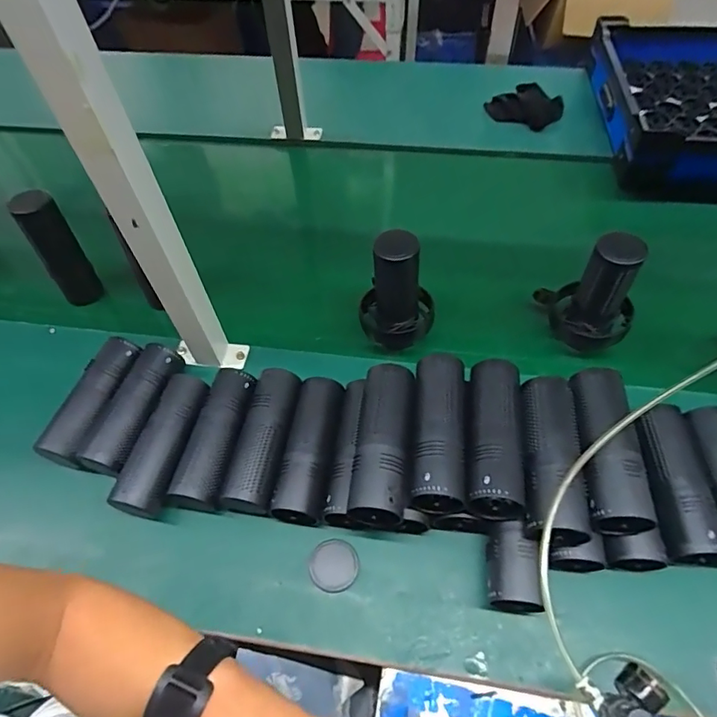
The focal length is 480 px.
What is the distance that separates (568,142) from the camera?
3.129ft

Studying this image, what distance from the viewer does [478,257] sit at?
761mm

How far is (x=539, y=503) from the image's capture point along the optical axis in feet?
1.455

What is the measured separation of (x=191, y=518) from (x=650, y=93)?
3.875 feet

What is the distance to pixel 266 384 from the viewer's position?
574 mm

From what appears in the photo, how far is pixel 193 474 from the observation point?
51.7 centimetres

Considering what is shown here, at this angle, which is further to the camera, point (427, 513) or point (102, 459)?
point (102, 459)

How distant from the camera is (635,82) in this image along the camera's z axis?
104.2 centimetres

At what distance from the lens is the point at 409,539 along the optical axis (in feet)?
1.690

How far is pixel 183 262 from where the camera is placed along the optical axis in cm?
53.7

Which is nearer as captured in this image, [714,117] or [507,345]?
[507,345]

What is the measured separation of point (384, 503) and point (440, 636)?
0.151 m

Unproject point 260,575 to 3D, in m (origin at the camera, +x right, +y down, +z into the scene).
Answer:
(-0.104, 0.232, 0.507)

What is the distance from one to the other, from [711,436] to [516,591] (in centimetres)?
28.4

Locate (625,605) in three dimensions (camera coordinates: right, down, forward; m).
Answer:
(0.267, 0.247, 0.476)

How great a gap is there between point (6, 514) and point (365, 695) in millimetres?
469

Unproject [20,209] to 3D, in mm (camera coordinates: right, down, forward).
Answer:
(-441, -194, 629)

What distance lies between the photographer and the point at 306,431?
53.9 centimetres

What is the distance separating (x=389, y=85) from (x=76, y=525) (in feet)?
4.028

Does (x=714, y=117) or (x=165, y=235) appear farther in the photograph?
(x=714, y=117)

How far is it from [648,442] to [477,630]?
268mm

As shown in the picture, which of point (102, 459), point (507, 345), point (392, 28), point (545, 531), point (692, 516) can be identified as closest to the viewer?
point (545, 531)

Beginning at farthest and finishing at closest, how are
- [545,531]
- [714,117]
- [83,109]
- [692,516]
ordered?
[714,117] → [692,516] → [545,531] → [83,109]
